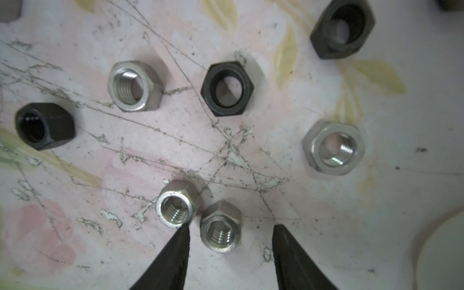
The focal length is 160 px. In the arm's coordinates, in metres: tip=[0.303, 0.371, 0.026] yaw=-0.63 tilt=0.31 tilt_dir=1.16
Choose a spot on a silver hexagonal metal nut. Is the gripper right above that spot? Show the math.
Silver hexagonal metal nut: pixel (220, 227)
Where the gripper would land: (230, 235)
Gap right in the picture ≈ -0.007 m
Gap up in the picture ≈ 0.001 m
Picture right, in the arm's axes = (cos(yaw), sin(yaw)) = (cos(-0.63), sin(-0.63)) = (0.808, -0.589)
Picture up, in the arm's axes = (-sin(yaw), cos(yaw)) = (0.589, 0.808)
Move = gap right × picture right + gap up × picture up = -0.007 × (0.808, -0.589) + 0.001 × (0.589, 0.808) = (-0.005, 0.005) m
New position = tip + move = (0.303, 0.371) + (-0.005, 0.005) = (0.298, 0.376) m
Length of the move = √((-0.005)² + 0.005²) = 0.007 m
Lined up (within 0.02 m)? 0.007 < 0.02, so yes
